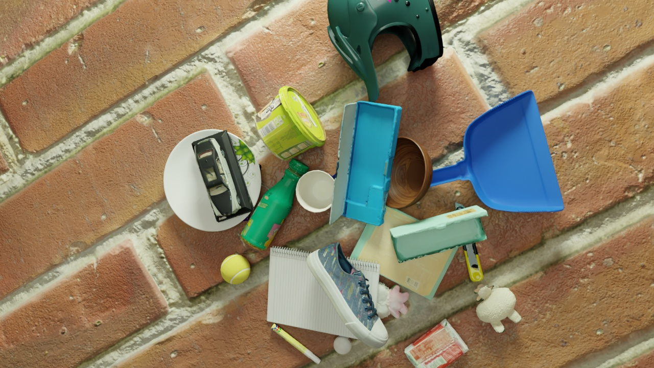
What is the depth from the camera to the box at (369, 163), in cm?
91.9
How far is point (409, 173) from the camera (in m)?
0.94
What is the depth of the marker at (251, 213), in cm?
106.0
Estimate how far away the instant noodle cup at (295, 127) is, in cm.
98.8
